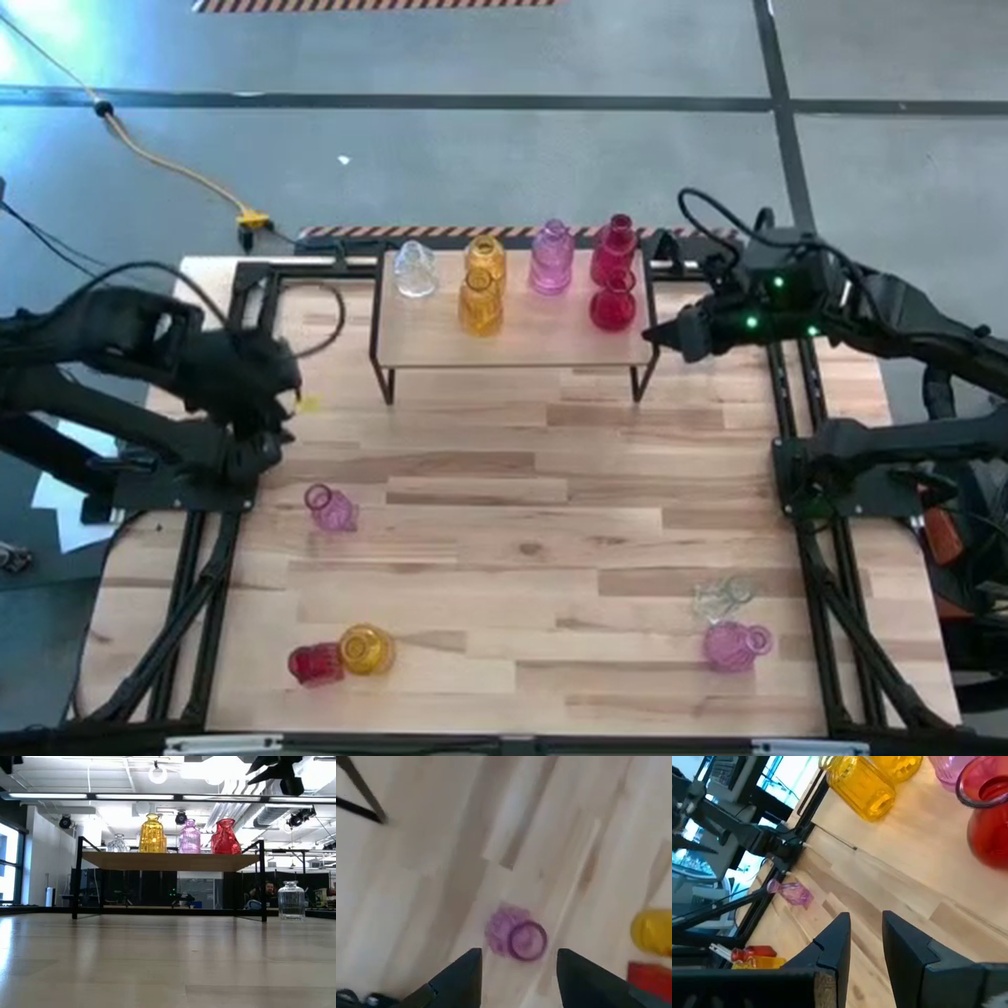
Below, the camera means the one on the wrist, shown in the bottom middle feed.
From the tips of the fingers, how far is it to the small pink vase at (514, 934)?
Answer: About 25.4 cm.
